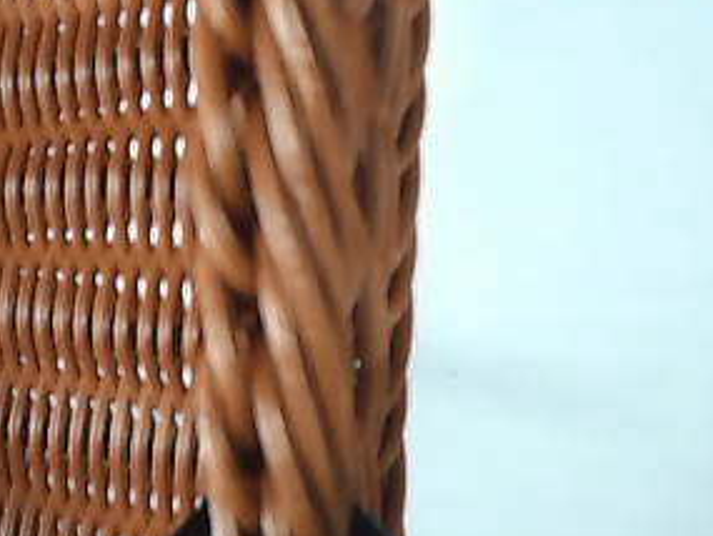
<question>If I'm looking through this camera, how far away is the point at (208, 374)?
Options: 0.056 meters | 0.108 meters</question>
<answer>0.108 meters</answer>
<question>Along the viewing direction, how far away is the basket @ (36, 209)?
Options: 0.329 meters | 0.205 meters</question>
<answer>0.205 meters</answer>
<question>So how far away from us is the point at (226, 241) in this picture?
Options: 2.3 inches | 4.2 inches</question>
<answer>4.2 inches</answer>
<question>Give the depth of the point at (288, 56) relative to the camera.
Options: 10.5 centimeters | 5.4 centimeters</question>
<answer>10.5 centimeters</answer>
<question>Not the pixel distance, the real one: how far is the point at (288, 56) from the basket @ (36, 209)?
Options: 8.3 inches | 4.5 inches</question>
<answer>4.5 inches</answer>
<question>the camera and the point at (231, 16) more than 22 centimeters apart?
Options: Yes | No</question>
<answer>No</answer>
